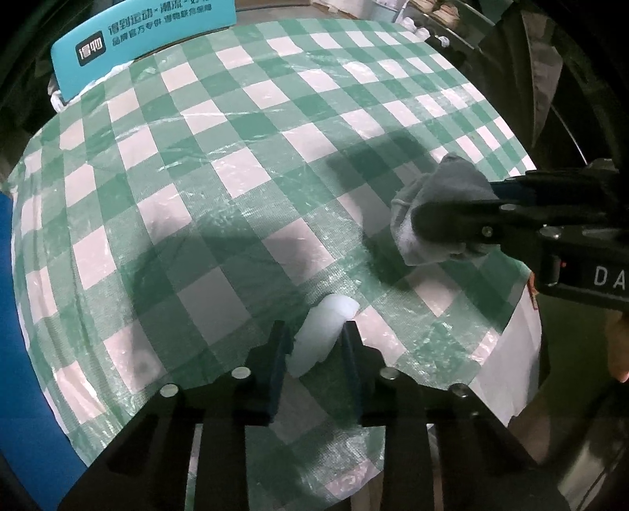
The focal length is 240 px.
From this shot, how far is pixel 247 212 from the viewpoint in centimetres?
14.4

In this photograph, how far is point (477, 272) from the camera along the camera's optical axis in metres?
0.154

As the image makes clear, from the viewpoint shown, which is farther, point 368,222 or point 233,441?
point 368,222

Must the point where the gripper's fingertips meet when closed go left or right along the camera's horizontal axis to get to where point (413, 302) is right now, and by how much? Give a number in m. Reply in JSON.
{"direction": "right", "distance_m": 0.063}

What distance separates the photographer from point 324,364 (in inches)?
4.82

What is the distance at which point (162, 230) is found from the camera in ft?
0.414

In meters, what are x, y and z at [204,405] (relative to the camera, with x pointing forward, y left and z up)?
(0.064, 0.036, -0.046)

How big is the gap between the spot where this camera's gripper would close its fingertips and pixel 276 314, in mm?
21

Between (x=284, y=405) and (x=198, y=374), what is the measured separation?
0.162 feet

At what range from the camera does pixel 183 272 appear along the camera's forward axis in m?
0.124

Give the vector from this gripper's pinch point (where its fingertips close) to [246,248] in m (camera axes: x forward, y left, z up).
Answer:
(0.007, 0.039, 0.045)

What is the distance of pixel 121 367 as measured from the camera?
95 millimetres

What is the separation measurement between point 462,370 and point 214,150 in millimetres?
223

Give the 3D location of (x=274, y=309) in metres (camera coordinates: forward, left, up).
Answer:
(0.132, 0.021, -0.025)

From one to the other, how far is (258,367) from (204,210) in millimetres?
102

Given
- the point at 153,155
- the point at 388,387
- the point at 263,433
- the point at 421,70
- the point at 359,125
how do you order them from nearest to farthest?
the point at 388,387 → the point at 263,433 → the point at 153,155 → the point at 359,125 → the point at 421,70

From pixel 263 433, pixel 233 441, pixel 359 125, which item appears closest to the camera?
pixel 233 441

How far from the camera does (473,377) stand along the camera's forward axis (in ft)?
0.383

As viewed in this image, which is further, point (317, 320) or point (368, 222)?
point (368, 222)

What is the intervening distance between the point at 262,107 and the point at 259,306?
0.518ft

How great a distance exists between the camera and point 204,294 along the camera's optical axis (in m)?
0.125

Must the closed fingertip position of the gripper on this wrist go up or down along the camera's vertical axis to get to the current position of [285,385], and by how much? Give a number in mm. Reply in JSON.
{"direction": "down", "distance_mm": 29}

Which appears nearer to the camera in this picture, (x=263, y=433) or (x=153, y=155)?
(x=263, y=433)

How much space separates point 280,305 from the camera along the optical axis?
13.3 centimetres

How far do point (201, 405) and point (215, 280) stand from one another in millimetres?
77

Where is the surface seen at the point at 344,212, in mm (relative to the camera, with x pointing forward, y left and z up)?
(158, -21, 36)

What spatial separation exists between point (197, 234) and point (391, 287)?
4.85 inches
